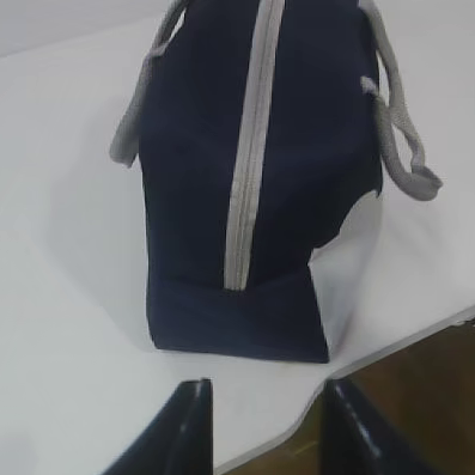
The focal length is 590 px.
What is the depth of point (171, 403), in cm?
10.4
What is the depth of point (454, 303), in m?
0.475
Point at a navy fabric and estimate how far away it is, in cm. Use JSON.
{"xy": [321, 156], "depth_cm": 33.5}
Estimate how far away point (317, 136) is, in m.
0.345
